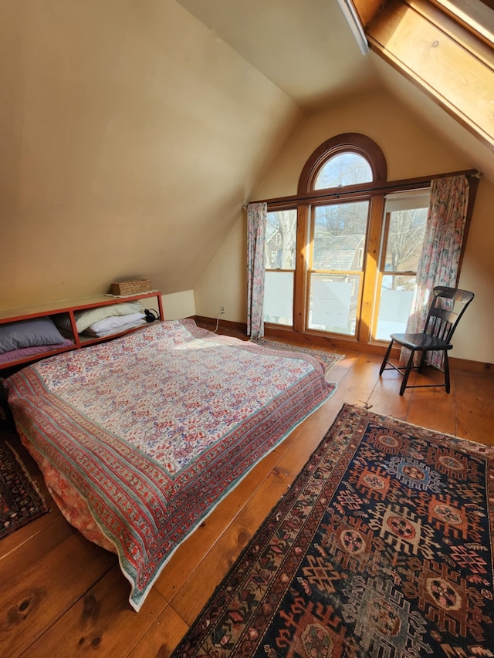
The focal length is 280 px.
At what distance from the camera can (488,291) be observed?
2.59 meters

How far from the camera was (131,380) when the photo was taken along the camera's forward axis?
6.58 ft

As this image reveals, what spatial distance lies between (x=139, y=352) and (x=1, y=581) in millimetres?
1592

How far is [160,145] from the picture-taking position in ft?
7.33

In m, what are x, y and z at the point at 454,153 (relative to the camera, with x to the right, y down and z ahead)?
(1.89, -1.60, 2.51)

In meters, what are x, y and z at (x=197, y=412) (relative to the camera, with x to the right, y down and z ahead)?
(-0.29, 0.48, 1.60)

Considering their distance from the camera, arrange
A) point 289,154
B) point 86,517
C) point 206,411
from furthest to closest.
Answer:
point 289,154 → point 206,411 → point 86,517

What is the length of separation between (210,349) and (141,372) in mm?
656

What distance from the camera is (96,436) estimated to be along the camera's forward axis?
1396 mm

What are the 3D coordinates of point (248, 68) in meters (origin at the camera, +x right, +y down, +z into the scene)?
(0.02, -2.07, 2.19)

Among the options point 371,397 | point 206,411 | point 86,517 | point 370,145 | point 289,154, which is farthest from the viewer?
point 289,154

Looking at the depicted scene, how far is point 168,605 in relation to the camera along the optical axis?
1.01 meters

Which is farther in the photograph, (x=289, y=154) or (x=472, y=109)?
(x=289, y=154)

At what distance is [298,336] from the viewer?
383cm

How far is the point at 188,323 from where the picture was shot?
10.4 feet

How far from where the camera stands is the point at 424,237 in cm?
269

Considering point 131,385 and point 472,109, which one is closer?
point 472,109

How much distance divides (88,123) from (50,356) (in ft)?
6.03

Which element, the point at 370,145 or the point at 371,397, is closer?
the point at 371,397

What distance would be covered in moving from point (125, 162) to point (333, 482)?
8.73 ft

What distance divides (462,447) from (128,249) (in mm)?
3333

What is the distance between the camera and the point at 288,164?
3.41m

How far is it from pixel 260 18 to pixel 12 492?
10.3 ft
